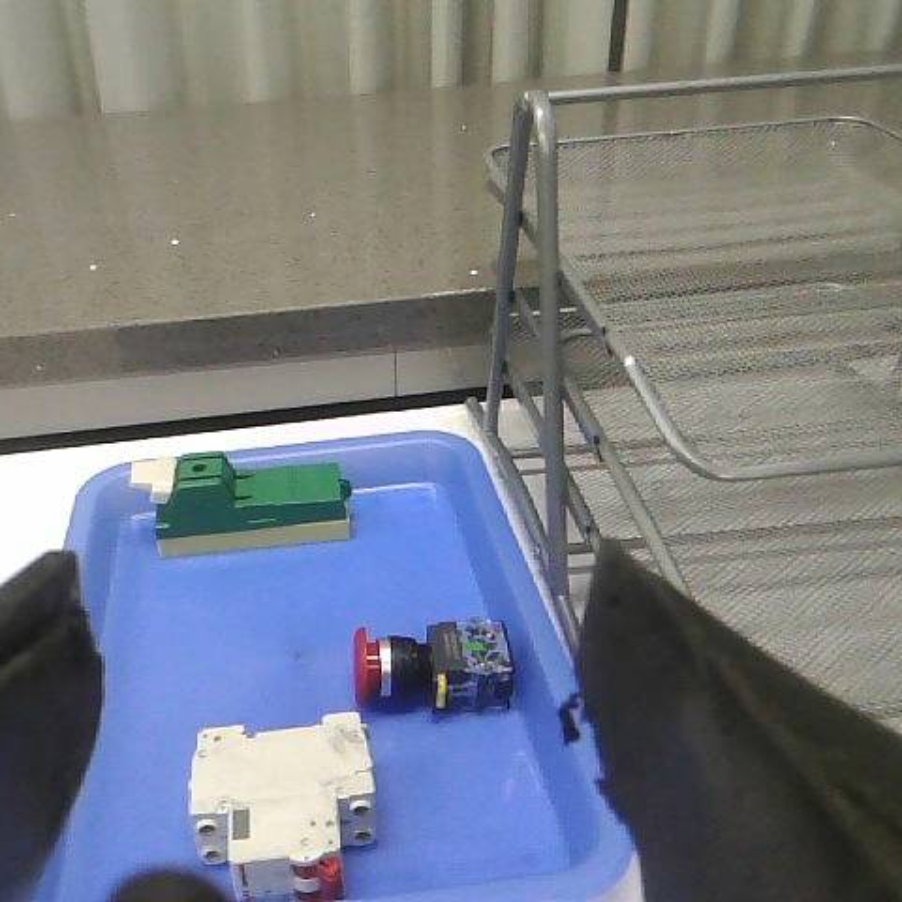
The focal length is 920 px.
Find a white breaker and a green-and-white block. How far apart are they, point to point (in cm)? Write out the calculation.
White breaker: pixel (292, 799), depth ≈ 37.8 cm
Green-and-white block: pixel (254, 504), depth ≈ 55.2 cm
Difference in the image plane ≈ 10.7 cm
Depth difference = 55.2 - 37.8 = 17.4 cm
Total distance = sqrt(difference in the image plane^2 + depth difference^2) = sqrt(10.7^2 + 17.4^2) = 20.4 cm
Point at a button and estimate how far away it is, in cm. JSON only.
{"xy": [435, 666], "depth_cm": 44.2}
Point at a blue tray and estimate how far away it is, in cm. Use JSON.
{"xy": [292, 622], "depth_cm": 51.1}
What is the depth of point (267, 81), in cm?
112.2
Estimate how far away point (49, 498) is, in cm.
62.5
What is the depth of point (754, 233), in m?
0.55
